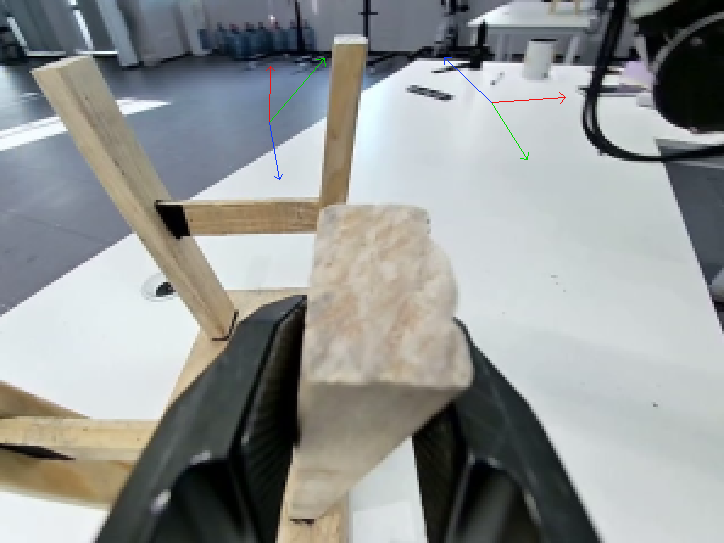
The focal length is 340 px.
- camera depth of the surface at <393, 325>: 60 mm
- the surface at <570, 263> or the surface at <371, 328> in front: the surface at <371, 328>
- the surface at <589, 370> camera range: 301 mm
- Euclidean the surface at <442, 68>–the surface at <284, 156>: 839 mm
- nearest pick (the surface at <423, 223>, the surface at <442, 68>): the surface at <423, 223>
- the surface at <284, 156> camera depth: 672 mm
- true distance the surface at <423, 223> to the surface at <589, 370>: 304 mm
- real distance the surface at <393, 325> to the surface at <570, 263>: 429 mm
